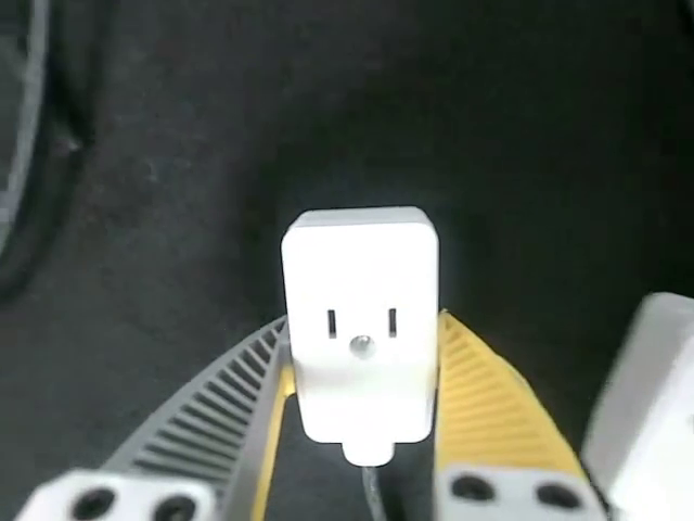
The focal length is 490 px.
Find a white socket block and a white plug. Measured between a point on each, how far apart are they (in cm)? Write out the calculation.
White socket block: pixel (640, 442), depth ≈ 11.8 cm
White plug: pixel (360, 266), depth ≈ 10.8 cm
Offset in the image plane ≈ 8.0 cm
Depth offset = 11.8 - 10.8 = 1.0 cm
Total distance = √(offset in the image plane² + depth offset²) = √(8.0² + 1.0²) = 8.1 cm
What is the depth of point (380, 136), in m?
0.127
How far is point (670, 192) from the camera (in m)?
0.126
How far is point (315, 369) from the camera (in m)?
0.115
